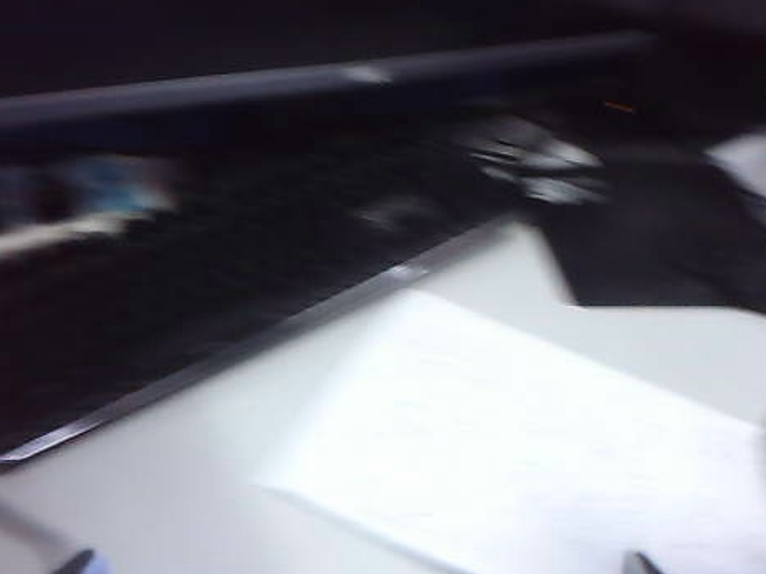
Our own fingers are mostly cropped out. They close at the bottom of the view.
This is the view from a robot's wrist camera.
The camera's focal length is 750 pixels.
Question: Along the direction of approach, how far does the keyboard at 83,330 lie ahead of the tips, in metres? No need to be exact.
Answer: 0.30 metres

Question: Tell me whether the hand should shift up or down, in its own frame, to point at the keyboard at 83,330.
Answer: Down

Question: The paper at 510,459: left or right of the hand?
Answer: Right

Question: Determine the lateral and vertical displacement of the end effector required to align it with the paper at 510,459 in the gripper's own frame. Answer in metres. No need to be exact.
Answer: 0.05 metres right and 0.25 metres down

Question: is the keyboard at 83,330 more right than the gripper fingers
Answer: No

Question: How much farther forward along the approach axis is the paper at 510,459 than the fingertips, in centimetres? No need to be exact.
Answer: 28 centimetres

